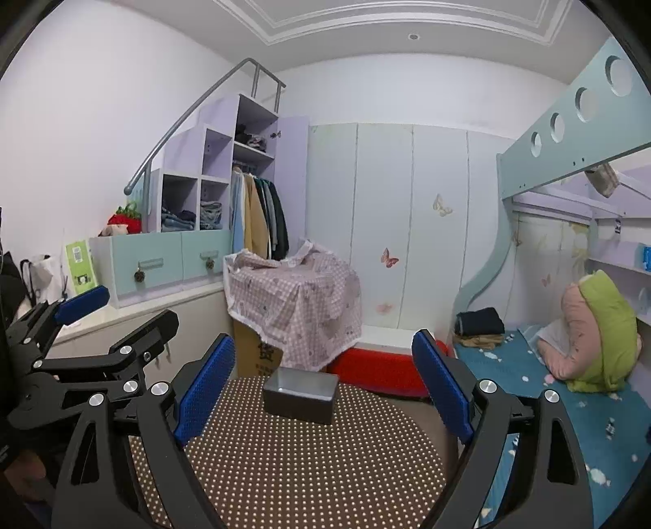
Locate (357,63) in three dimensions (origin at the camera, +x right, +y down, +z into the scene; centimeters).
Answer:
(31.1, -173.2, 154.6)

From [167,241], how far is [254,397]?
0.86m

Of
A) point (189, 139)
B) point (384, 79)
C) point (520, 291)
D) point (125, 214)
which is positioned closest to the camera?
point (125, 214)

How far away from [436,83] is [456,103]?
23.6 cm

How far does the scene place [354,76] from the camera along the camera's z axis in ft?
5.18

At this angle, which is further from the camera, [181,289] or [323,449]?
[181,289]

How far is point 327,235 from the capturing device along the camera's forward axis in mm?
1840

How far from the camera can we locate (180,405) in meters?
0.07

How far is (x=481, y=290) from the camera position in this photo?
4.808 ft

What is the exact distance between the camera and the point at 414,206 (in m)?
1.59

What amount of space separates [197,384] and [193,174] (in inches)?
51.99

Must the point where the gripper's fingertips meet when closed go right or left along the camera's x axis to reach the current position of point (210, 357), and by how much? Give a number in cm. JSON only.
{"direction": "left", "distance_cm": 4.7}

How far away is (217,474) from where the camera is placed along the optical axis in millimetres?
284

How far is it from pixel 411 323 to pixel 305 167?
1384mm

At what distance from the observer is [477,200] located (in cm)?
141.2

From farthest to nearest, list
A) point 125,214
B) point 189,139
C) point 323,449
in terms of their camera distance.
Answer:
point 189,139, point 125,214, point 323,449

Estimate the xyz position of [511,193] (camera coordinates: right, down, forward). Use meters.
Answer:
(1.140, -0.463, 1.129)

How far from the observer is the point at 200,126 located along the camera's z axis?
1.11 m

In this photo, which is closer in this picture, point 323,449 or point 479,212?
point 323,449

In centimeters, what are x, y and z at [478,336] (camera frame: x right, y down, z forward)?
(95.8, 39.4, 127.3)

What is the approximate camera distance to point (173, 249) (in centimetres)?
104.9

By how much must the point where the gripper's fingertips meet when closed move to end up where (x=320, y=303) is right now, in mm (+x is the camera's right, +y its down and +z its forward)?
(1, 124, 1142)

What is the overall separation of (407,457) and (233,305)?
3.608 ft

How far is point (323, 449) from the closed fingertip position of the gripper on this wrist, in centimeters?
37.2

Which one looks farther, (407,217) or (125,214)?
(407,217)

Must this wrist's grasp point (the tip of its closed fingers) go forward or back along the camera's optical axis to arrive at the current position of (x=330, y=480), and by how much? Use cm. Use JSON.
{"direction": "forward", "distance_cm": 16.8}

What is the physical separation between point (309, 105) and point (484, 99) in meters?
1.42
